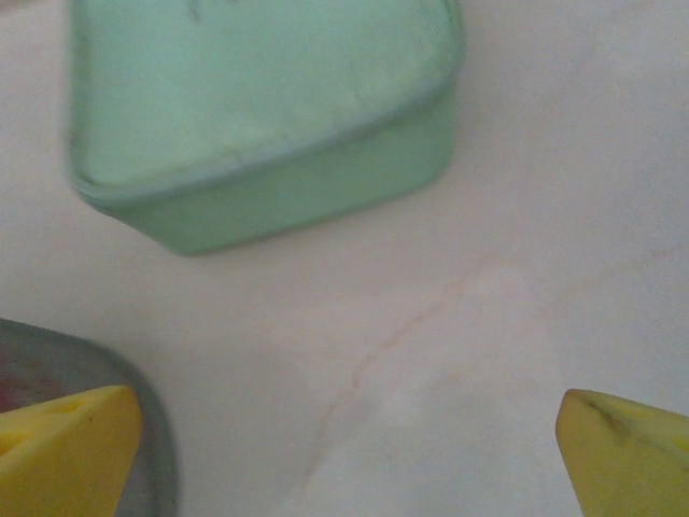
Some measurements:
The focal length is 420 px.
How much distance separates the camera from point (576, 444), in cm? Around 8.8 cm.
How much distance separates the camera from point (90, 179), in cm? Around 22.1 cm.
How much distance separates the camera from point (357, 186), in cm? Around 25.0 cm.
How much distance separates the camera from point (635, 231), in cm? Around 24.3 cm.
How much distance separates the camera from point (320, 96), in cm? Around 20.7 cm.
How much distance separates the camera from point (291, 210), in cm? Around 25.7 cm.
